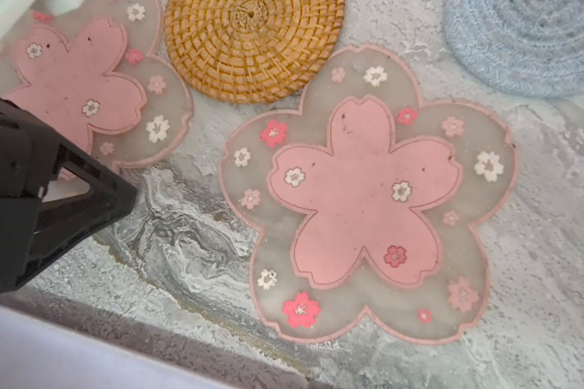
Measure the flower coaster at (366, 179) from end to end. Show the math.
Actual span ≈ 14.7 cm
Opposite edges: (224, 193), (507, 195)
Apparent span = √((507 − 224)² + (195 − 193)²) = 283 px
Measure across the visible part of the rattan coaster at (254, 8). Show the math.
Actual span ≈ 10.6 cm
Opposite edges: (166, 15), (343, 15)
Apparent span = 343 − 166 = 177 px
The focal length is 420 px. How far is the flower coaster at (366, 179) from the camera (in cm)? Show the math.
Depth = focal length × actual span / apparent span = 420 × 14.7 / 283 = 21.8 cm
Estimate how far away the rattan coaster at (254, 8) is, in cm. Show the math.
Depth = focal length × actual span / apparent span = 420 × 10.6 / 177 = 25.2 cm
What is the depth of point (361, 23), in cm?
24.1
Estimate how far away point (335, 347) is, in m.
0.211
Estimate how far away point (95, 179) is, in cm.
19.3
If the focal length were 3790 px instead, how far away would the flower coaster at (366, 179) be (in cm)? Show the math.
Depth = focal length × actual span / apparent span = 3790 × 14.7 / 283 = 196.9 cm
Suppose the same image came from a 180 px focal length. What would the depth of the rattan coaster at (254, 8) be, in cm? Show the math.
Depth = focal length × actual span / apparent span = 180 × 10.6 / 177 = 10.8 cm
